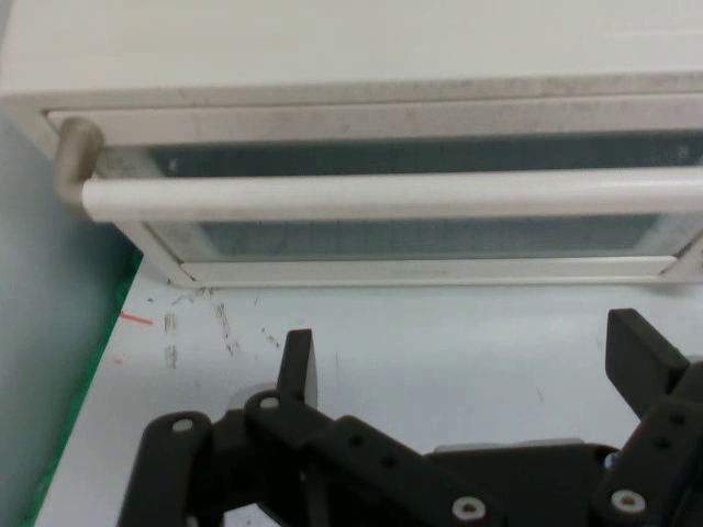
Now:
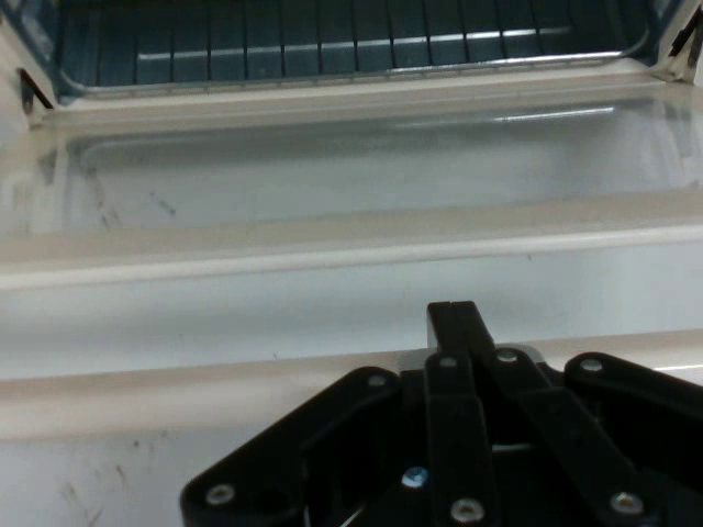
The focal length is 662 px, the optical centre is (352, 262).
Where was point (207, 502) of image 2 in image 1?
on the gripper
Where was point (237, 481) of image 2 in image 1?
on the gripper
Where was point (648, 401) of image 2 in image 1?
out of view
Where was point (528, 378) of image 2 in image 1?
on the gripper
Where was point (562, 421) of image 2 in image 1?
on the gripper
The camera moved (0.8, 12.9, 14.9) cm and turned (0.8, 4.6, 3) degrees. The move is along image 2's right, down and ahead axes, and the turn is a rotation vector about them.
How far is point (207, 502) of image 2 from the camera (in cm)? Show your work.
In image 1: it moves with the camera, so can't triangulate
Estimated depth ~ 10.4 cm
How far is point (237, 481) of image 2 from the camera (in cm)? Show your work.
In image 1: it moves with the camera, so can't triangulate
Estimated depth ~ 10.8 cm
